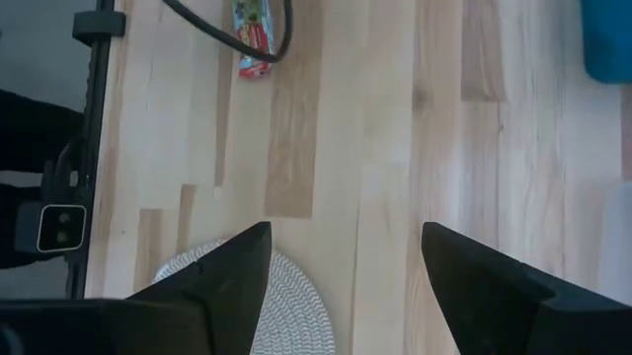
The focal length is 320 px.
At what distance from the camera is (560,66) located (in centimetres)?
28.4

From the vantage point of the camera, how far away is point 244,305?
79mm

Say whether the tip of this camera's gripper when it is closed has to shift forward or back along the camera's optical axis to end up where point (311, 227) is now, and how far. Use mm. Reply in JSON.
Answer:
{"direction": "forward", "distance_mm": 192}

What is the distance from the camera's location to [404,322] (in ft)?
0.930

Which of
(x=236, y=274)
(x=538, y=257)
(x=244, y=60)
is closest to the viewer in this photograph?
(x=236, y=274)

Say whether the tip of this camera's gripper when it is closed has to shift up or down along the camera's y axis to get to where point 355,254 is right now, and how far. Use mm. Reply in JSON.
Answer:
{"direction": "down", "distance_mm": 51}

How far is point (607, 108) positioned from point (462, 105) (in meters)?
0.121

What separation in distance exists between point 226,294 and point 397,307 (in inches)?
9.91

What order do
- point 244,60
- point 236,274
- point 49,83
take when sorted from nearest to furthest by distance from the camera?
point 236,274
point 244,60
point 49,83

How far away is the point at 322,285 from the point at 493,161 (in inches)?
7.51

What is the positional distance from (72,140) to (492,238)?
0.421 meters

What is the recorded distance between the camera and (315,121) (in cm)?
31.0

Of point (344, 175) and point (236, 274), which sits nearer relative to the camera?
point (236, 274)

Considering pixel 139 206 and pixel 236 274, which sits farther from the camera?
pixel 139 206

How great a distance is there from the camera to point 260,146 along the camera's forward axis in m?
0.315

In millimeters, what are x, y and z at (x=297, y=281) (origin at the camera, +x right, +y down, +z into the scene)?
(-18, 92, 290)

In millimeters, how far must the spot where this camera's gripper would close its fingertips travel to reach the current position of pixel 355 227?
191

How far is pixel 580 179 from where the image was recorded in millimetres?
274

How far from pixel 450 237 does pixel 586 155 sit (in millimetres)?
270

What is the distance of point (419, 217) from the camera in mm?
290

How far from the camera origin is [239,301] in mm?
76

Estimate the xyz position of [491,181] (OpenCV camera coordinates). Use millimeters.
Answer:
(155, 2, 284)

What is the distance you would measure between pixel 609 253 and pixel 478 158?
0.430 feet

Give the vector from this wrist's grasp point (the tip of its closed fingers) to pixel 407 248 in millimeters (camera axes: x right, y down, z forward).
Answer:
(70, 43, 179)

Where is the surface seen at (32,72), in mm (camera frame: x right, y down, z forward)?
(-1205, -453, 1341)

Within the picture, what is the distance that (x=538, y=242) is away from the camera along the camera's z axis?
27.4 centimetres

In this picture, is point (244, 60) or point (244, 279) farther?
point (244, 60)
